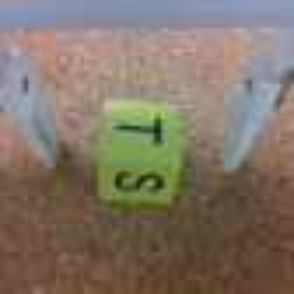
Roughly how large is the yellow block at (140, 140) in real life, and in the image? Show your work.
Actual size ≈ 4.5 cm
Endpoints: (140, 103), (140, 201)
Size in pixels = 201 - 103 = 98 px
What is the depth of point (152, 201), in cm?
17.3
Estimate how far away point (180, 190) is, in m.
0.181
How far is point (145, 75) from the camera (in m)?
0.229
